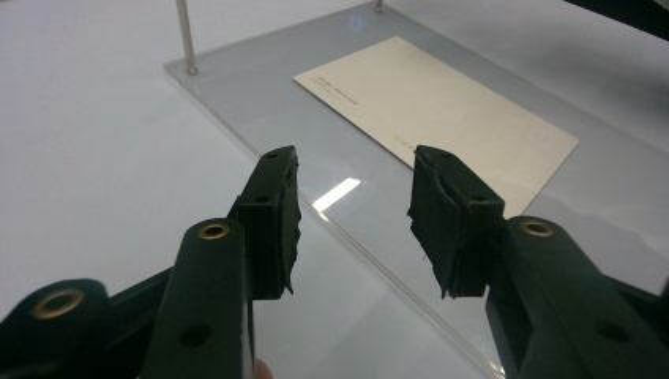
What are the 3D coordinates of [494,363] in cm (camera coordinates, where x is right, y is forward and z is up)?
(6.9, 14.6, -7.5)

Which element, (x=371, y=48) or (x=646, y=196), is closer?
(x=646, y=196)

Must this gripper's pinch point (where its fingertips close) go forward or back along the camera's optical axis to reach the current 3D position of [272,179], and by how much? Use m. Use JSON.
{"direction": "back", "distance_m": 0.023}

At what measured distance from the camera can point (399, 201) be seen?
199 millimetres

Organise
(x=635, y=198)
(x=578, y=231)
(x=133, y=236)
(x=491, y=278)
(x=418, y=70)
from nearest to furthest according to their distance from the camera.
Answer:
(x=491, y=278) < (x=133, y=236) < (x=578, y=231) < (x=635, y=198) < (x=418, y=70)

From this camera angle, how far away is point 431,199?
94 millimetres

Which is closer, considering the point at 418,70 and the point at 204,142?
the point at 204,142

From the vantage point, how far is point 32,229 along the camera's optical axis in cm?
15.7

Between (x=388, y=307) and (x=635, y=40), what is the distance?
0.500 meters

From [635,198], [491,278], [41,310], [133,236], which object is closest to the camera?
[41,310]

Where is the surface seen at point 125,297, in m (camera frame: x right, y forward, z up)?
(-0.040, 0.065, -0.021)

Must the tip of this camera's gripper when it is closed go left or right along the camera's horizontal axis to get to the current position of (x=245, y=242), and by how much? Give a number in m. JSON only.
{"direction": "left", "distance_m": 0.031}

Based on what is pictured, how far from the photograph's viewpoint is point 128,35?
0.899ft

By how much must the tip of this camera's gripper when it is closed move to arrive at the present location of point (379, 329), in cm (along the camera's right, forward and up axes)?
(1.0, 3.6, -5.4)

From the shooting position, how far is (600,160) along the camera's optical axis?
0.252m

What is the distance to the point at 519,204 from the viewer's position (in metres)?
0.210

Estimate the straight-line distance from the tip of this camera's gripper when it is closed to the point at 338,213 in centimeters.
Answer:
7.4

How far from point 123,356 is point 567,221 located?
232 mm

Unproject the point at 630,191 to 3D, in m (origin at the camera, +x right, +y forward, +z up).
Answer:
(0.203, 0.234, -0.001)

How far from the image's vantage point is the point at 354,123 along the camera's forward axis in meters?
0.238

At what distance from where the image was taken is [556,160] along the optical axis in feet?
0.801

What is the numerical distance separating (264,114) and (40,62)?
0.529 feet

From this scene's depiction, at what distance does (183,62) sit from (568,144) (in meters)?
0.301

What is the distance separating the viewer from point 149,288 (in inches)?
2.69

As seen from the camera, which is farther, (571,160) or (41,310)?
(571,160)

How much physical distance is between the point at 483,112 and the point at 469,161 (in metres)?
0.065

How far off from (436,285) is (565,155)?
0.531ft
